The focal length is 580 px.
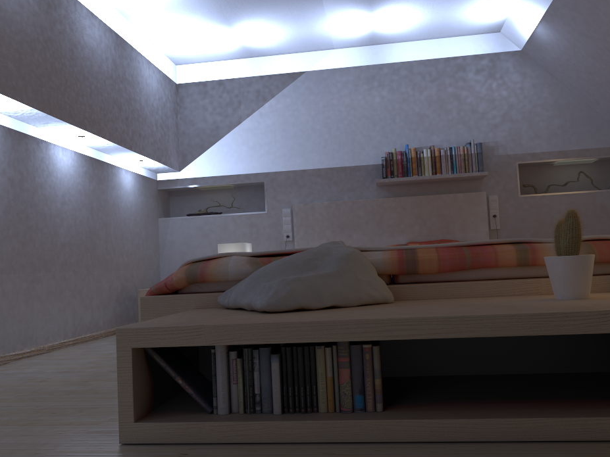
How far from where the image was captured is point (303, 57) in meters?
5.30

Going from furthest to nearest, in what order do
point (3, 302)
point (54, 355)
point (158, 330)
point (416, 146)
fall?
point (416, 146) > point (54, 355) > point (3, 302) > point (158, 330)

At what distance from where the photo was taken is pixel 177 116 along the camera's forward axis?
542cm

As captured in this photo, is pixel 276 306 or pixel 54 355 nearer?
pixel 276 306

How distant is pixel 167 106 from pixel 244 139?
0.74 m

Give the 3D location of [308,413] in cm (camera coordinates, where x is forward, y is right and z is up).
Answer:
(154, 1, -49)

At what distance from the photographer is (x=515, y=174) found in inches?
196

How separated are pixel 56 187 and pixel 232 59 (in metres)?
2.29

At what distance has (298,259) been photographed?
204 centimetres

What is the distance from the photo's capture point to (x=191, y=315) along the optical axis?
1852 millimetres

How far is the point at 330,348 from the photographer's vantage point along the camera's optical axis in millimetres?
1550

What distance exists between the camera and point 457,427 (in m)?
1.42

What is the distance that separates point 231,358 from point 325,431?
1.06 feet

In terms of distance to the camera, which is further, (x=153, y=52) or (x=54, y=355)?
(x=153, y=52)

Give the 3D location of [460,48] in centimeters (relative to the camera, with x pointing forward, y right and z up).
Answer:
(511, 136, 158)

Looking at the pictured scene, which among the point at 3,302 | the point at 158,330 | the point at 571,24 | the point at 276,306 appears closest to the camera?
the point at 158,330

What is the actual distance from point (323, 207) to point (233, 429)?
3.69m

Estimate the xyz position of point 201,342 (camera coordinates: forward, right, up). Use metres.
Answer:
(1.52, -0.27, -0.30)

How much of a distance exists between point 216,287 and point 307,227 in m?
2.82

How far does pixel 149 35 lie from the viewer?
187 inches

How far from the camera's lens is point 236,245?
474 cm

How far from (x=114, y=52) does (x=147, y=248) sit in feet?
5.64

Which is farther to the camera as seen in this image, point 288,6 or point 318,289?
point 288,6
